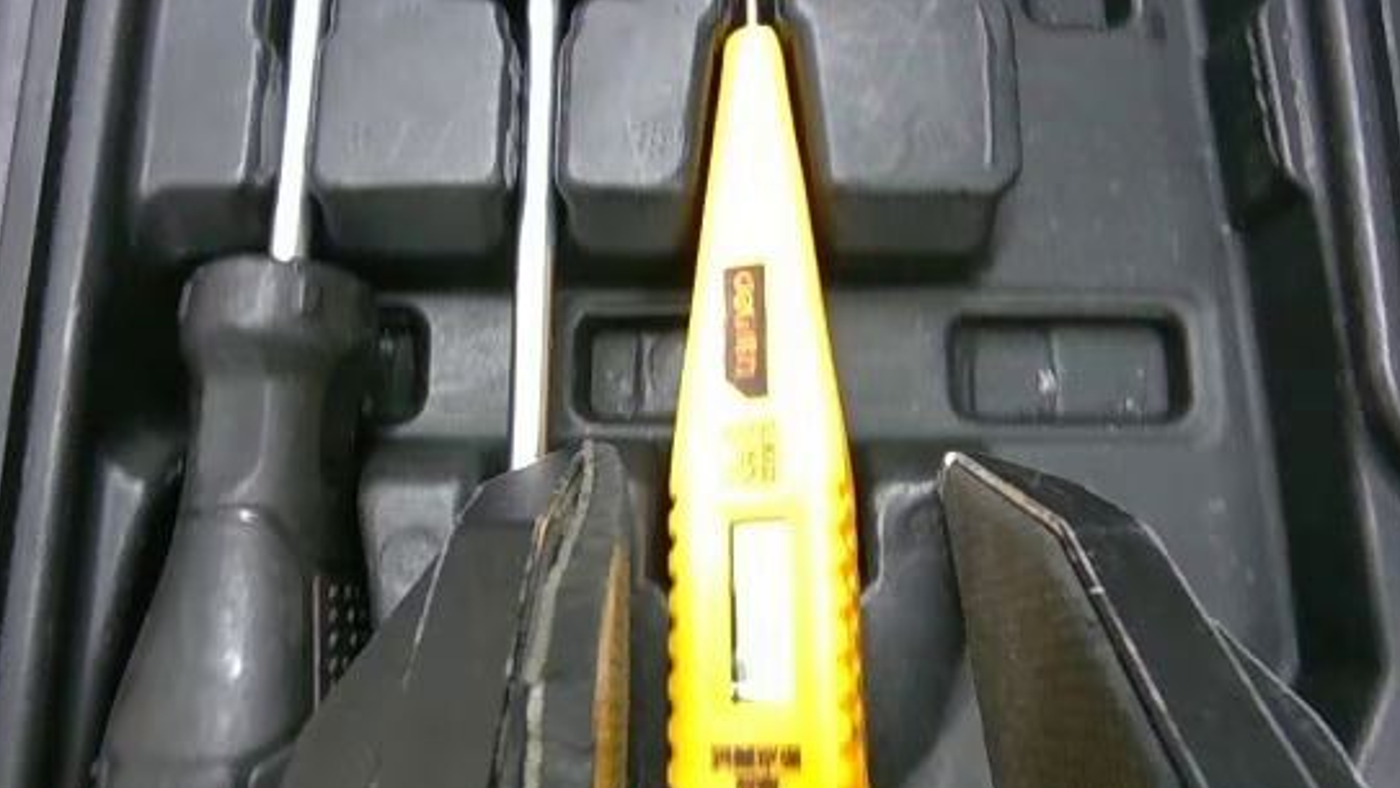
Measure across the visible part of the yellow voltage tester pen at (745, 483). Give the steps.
Physical size ≈ 1.7 cm
Edges: (672, 483), (851, 483)
Size in the image = 851 - 672 = 179 px
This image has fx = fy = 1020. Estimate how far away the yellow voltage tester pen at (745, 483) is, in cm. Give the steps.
Depth = focal length * physical size / size in the image = 1020 * 1.7 / 179 = 9.7 cm
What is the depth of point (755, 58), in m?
0.106
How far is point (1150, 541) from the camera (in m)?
0.074
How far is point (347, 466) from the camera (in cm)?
10.2
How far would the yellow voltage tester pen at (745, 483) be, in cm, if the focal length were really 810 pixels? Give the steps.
Depth = focal length * physical size / size in the image = 810 * 1.7 / 179 = 7.7 cm
